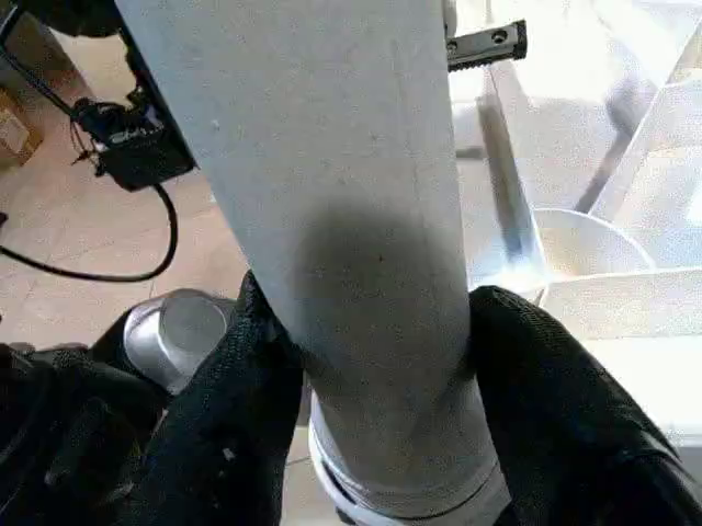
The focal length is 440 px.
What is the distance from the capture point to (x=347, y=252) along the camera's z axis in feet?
0.223

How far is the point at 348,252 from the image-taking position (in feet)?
0.223

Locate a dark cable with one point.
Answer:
(111,277)

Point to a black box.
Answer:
(142, 152)
